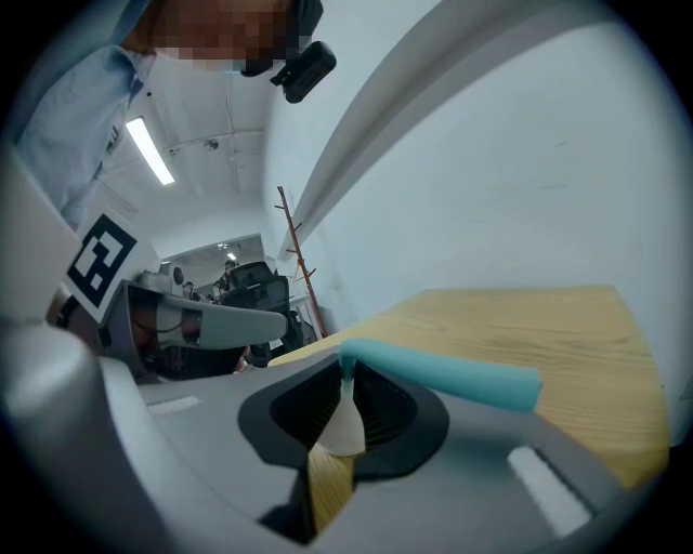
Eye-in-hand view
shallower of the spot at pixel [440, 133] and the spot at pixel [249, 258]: spot at pixel [440, 133]
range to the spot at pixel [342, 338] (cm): 42
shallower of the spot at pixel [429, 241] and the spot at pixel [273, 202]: spot at pixel [429, 241]
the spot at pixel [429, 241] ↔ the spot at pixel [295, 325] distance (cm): 115
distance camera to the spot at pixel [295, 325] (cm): 126
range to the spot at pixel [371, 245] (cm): 80
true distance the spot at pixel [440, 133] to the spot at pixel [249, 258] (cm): 558
